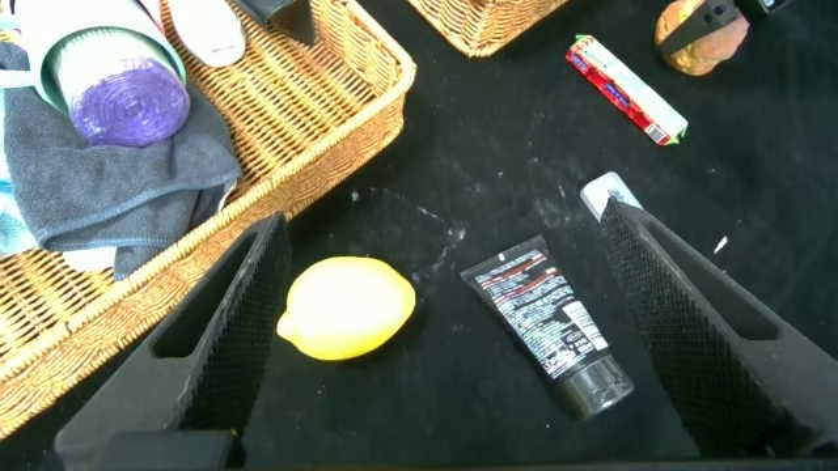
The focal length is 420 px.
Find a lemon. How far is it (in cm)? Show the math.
Position in the image: (346, 306)
Edges: (309, 355), (380, 261)
Size in the image = sqrt((380 - 309)^2 + (355 - 261)^2) = 118 px
Actual size ≈ 7.2 cm
Distance = focal length * actual size / size in the image = 420 * 7.2 / 118 = 25.6 cm
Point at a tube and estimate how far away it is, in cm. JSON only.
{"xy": [550, 325], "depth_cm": 29.2}
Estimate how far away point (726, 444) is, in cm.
7.7
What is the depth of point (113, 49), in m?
0.238
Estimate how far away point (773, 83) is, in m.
0.446
